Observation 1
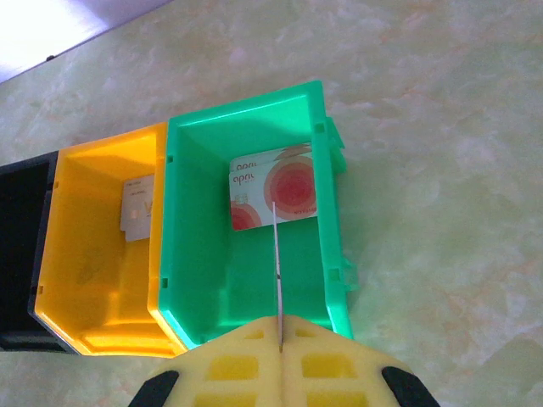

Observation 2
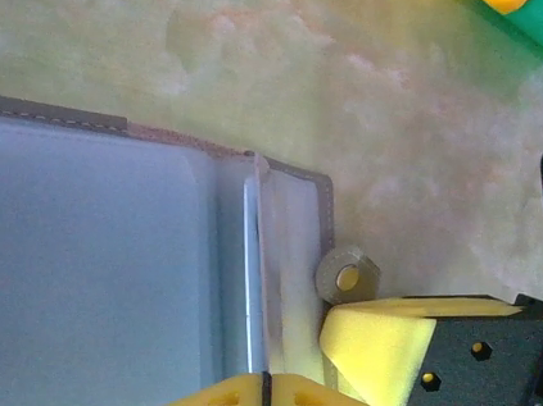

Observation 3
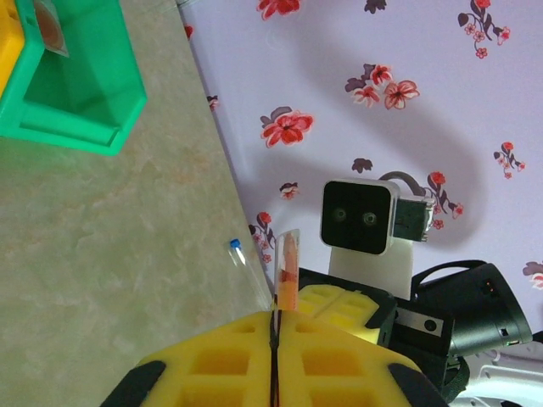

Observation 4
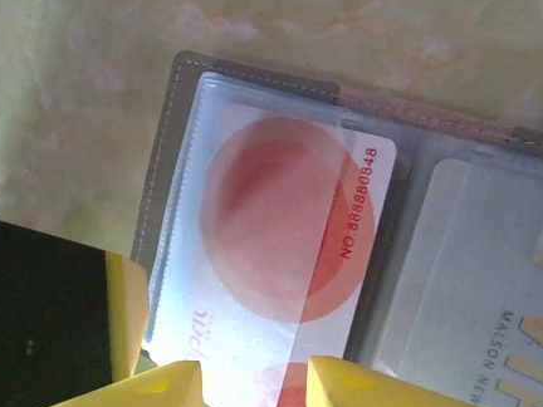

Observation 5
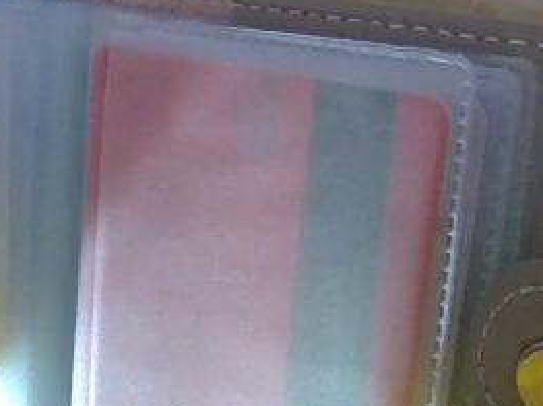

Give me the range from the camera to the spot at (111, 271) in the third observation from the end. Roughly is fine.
317 mm.
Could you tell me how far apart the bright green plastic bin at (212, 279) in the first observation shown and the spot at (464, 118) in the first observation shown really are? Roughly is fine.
229 mm.
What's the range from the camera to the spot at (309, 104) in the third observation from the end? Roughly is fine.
719 mm.
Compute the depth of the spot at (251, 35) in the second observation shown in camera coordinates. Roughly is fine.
182 mm.
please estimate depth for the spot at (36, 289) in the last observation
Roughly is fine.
141 mm.
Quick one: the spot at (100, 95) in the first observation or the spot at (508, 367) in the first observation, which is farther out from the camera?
The spot at (100, 95) in the first observation.
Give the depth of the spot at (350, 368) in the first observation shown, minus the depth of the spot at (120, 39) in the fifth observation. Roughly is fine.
-54 mm.
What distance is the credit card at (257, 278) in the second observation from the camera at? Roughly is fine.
148 mm.
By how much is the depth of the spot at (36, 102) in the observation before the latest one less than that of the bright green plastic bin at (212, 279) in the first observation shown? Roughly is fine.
45 mm.
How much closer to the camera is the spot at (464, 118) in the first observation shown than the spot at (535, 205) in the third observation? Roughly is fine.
393 mm.
